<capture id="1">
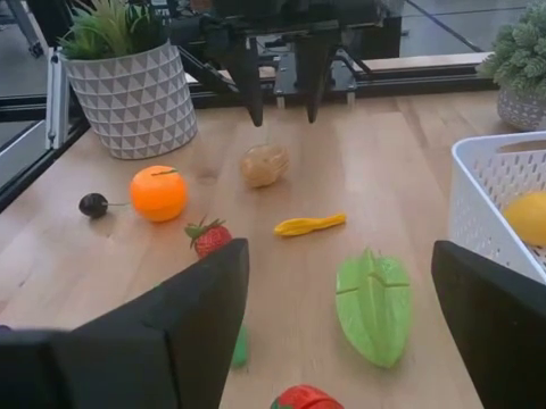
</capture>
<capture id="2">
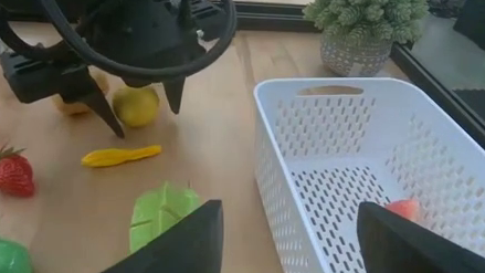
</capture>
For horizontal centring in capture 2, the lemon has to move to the right.
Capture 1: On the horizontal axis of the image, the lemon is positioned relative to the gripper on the right.
